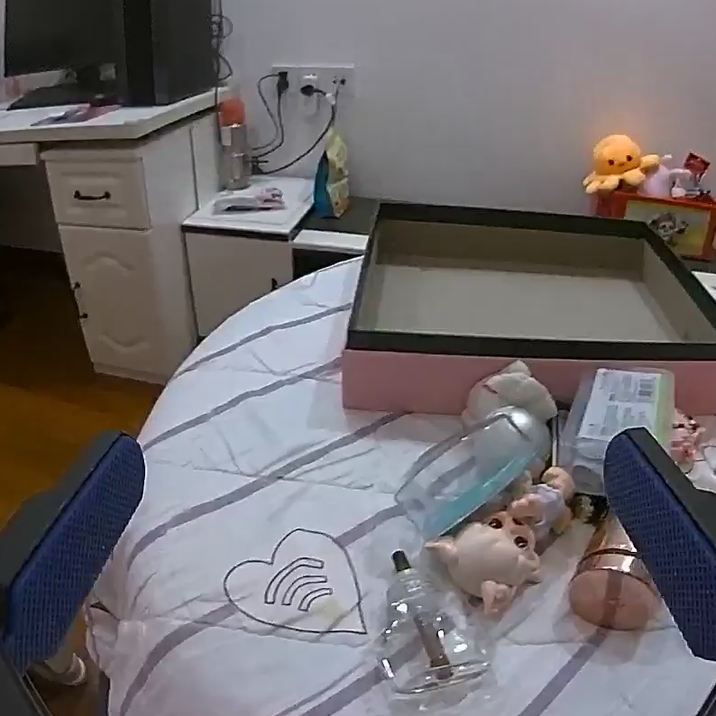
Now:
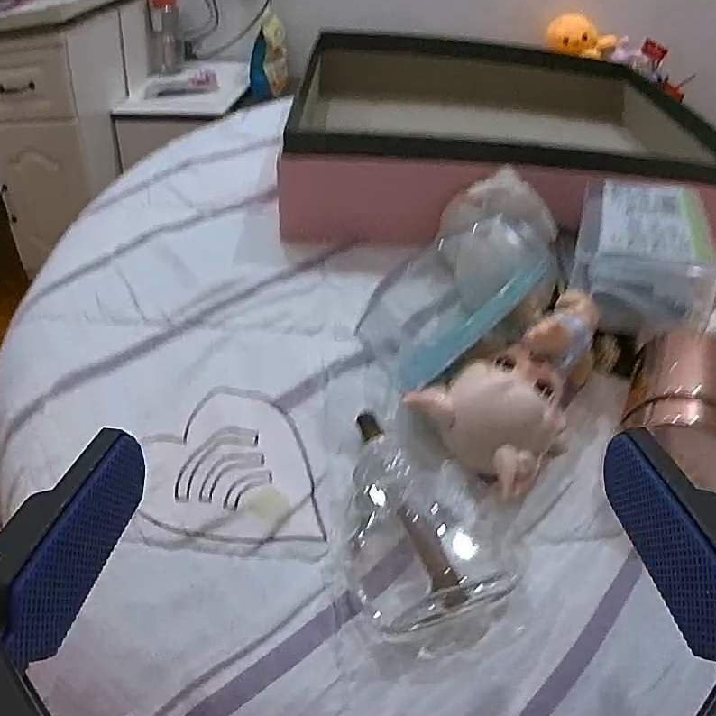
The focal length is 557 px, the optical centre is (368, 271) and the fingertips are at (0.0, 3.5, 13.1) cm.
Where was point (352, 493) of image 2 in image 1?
[385, 605]
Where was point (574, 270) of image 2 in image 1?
[559, 449]
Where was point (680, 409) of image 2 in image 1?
[622, 561]
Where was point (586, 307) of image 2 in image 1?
[564, 480]
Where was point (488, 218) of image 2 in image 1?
[498, 414]
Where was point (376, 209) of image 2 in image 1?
[418, 388]
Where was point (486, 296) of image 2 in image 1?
[492, 471]
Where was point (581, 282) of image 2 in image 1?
[564, 459]
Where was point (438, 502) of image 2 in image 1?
[442, 614]
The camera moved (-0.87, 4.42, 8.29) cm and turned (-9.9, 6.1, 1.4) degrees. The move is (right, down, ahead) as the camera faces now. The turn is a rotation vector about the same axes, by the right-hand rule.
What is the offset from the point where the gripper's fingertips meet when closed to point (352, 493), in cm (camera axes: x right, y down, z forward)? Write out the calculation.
Match in image 1: (385, 605)
Lens distortion: too large to triangulate
Estimated depth ≈ 16.4 cm
Right of the camera ≈ -0.5 cm
Down from the camera ≈ 6.9 cm
From the fingertips = (right, down, depth) - fingertips = (-0.5, 6.9, 16.4) - (0.0, 3.5, 13.1) = (-0.5, 3.4, 3.3) cm
If I closed now, would that point be between the fingertips? no
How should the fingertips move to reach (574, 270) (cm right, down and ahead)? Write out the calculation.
Match in image 1: (559, 449)
Lens distortion: too large to triangulate
Estimated depth ≈ 21.8 cm
Right of the camera ≈ 8.5 cm
Down from the camera ≈ -0.1 cm
From the fingertips = (right, down, depth) - fingertips = (8.5, -0.1, 21.8) - (0.0, 3.5, 13.1) = (8.5, -3.6, 8.7) cm
If I closed now, would that point be between the fingertips? no
